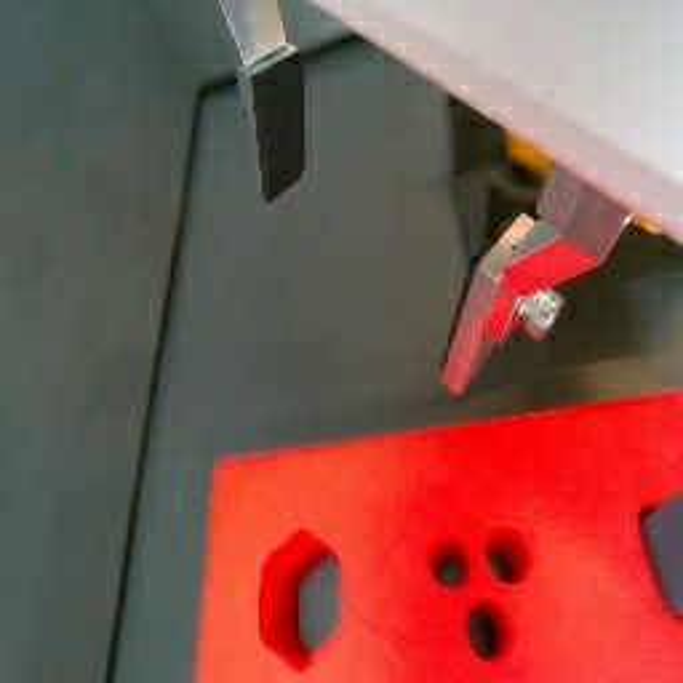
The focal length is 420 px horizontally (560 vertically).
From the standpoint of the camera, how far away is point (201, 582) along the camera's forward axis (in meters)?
0.22

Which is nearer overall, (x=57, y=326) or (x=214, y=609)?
(x=214, y=609)

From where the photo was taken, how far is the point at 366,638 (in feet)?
0.49

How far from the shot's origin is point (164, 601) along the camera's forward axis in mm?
222

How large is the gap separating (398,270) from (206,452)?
145mm

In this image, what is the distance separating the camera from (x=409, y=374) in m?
0.24

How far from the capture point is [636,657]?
0.425 ft

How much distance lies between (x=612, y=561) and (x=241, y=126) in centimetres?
34.3

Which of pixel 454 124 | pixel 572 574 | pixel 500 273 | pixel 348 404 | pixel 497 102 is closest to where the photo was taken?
pixel 497 102

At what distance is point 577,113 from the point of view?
62 millimetres

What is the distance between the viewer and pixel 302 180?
318mm

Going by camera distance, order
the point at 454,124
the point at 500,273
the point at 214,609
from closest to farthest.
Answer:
the point at 500,273, the point at 214,609, the point at 454,124

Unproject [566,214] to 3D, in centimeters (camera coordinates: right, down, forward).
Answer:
(5.0, -2.1, 8.8)

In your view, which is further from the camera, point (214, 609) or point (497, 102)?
point (214, 609)

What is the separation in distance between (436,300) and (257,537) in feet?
0.48

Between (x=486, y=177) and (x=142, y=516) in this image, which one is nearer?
(x=142, y=516)

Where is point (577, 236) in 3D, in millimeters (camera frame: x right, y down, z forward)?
(52, -17, 88)

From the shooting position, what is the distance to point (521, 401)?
21.7 cm

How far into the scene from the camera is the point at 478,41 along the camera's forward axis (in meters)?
0.07

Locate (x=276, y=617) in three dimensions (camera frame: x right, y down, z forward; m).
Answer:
(-0.024, 0.086, 0.175)

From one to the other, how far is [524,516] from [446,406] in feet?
0.26

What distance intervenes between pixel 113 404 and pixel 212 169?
17.1 centimetres

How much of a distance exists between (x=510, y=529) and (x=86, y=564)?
0.21 m
